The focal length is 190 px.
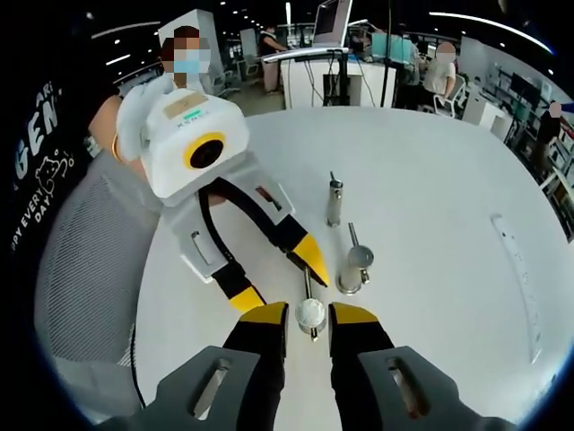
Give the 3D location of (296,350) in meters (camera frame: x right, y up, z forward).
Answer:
(-0.003, -0.121, 0.146)

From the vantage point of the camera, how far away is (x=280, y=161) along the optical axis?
1.042 ft

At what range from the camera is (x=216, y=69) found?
277.5cm

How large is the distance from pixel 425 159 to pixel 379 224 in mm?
213

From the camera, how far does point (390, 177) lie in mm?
276

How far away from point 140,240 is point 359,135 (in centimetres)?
46.4

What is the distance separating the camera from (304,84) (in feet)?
4.921

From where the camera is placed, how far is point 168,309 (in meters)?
0.170

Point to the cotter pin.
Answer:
[307,285]

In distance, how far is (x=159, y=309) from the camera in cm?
16.9

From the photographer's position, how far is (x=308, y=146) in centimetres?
34.0

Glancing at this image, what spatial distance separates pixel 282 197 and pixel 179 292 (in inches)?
6.70

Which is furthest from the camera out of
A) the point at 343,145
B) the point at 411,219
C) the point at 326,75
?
the point at 326,75

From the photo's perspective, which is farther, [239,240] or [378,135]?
[378,135]

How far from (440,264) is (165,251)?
1.195ft

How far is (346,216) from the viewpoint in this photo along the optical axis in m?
0.235

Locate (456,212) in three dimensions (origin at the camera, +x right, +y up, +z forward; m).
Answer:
(0.248, 0.011, 0.224)

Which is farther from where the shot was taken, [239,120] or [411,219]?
[411,219]
